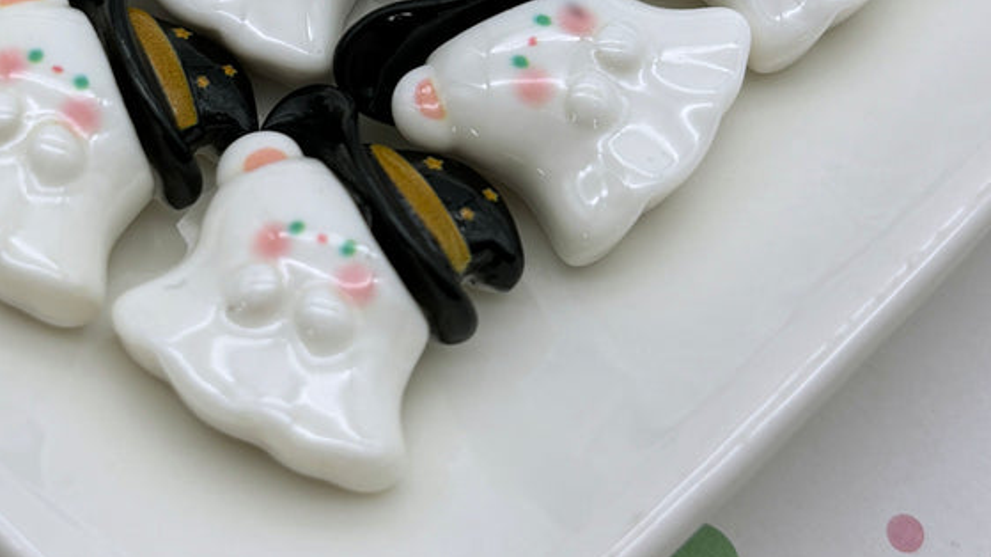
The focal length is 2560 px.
**Question:** I'm wondering how far the resin ghost figurine at (550, 77) is from the point at (213, 465).
a. 6.5 cm
b. 1.4 cm
c. 3.0 cm
**Answer:** c

**Question:** Estimate how far the point at (48, 350) lies from the point at (451, 258) in the physical scene.
**Answer:** 2.4 cm.

**Question:** the depth at the resin ghost figurine at (550, 77)?
a. 5.6 cm
b. 24.7 cm
c. 9.2 cm
d. 15.1 cm
**Answer:** d

**Question:** Tell me the distance between the camera and the point at (438, 518).
a. 14.5 cm
b. 31.2 cm
c. 45.8 cm
d. 21.2 cm
**Answer:** a

**Question:** Tell me the distance between the camera and the point at (48, 350).
a. 14.8 cm
b. 25.9 cm
c. 4.8 cm
d. 8.5 cm
**Answer:** a

**Question:** Estimate the camera's range to the point at (451, 258).
a. 26.8 cm
b. 14.6 cm
**Answer:** b

**Question:** Give me the range from the camera to the point at (213, 465).
a. 29.4 cm
b. 59.4 cm
c. 14.6 cm
d. 7.2 cm
**Answer:** c

